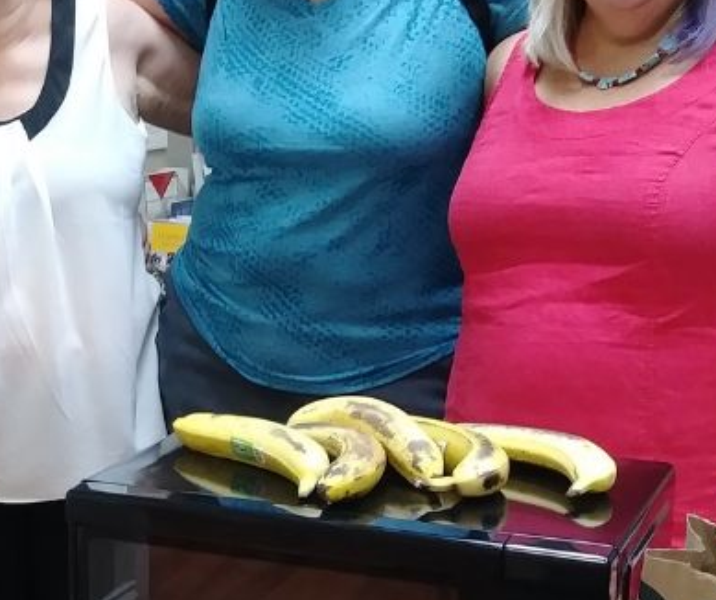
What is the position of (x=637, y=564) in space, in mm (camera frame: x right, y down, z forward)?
(198, 189, 1076)

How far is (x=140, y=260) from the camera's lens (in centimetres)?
190

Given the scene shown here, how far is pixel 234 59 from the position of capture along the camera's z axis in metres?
1.82

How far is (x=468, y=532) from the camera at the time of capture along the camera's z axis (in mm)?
1053

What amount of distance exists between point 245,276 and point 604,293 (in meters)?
0.48

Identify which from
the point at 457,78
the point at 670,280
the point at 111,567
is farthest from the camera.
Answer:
the point at 457,78

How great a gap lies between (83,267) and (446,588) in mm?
855

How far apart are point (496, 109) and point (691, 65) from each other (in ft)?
0.71

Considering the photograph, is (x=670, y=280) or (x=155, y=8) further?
(x=155, y=8)

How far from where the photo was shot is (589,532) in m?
1.05

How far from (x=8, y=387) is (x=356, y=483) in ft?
2.49

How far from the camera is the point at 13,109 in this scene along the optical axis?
1783mm

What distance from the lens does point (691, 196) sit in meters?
1.44

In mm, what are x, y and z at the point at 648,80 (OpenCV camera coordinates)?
(286, -217, 1522)

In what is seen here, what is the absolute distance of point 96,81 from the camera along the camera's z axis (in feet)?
6.01

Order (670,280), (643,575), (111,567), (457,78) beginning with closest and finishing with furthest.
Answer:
(643,575) → (111,567) → (670,280) → (457,78)

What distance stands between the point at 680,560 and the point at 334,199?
847mm

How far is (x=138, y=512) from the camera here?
113 cm

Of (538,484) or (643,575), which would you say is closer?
(643,575)

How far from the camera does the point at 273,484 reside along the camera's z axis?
116 centimetres

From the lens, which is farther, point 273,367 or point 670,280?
point 273,367

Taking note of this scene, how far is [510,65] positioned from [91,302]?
564mm

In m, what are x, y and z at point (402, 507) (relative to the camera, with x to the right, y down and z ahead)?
(0.03, 0.15, 1.11)
